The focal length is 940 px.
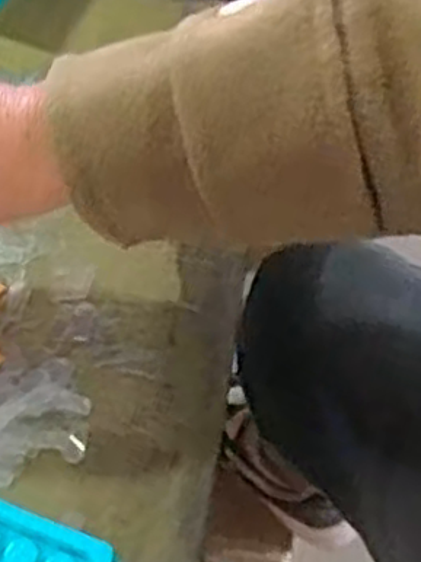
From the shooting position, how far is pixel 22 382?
0.396 meters

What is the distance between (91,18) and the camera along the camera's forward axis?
1.638 feet

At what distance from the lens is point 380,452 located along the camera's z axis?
47.5 centimetres

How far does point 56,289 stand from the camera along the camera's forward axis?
1.377 feet

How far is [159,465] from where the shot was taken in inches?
14.93

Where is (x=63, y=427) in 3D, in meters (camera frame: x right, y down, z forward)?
(-0.061, 0.061, 0.385)

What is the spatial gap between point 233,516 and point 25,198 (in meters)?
0.610

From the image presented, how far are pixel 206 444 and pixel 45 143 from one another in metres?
0.144

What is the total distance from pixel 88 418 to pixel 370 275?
0.170 meters

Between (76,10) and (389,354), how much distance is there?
24.3 cm

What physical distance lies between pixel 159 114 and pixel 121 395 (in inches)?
5.33

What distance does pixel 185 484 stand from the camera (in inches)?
14.79

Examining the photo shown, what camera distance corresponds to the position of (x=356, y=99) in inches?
11.91

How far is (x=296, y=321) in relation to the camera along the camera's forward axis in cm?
47.3

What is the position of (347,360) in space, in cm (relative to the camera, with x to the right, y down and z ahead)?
(6.8, 4.0, 47.3)

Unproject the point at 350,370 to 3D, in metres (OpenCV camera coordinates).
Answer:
(0.069, 0.045, 0.472)

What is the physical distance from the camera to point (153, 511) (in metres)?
0.370

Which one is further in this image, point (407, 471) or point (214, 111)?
point (407, 471)

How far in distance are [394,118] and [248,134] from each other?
4.6 centimetres
